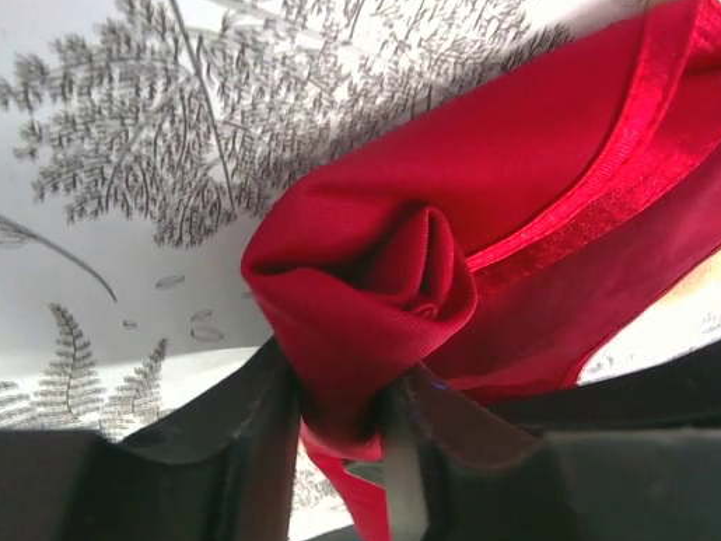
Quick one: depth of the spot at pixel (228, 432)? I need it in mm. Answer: About 76 mm.
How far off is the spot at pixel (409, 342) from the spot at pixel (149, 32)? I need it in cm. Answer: About 6.8 cm.
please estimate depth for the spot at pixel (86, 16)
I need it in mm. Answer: About 70 mm.
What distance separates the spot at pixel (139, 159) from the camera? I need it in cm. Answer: About 8.9 cm.
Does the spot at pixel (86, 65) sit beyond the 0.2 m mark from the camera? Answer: Nope.
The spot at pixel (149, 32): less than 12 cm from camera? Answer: Yep.
